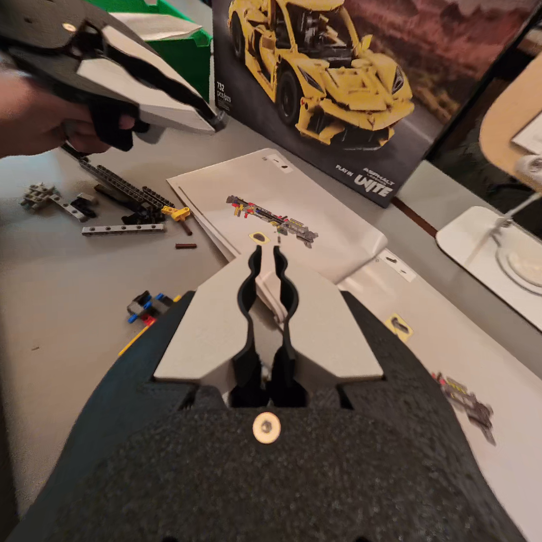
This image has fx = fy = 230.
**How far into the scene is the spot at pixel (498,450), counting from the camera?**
approx. 203 millimeters

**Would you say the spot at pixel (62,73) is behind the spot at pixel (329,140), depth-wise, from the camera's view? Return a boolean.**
false

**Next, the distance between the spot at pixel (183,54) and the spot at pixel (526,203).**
approx. 527 millimeters

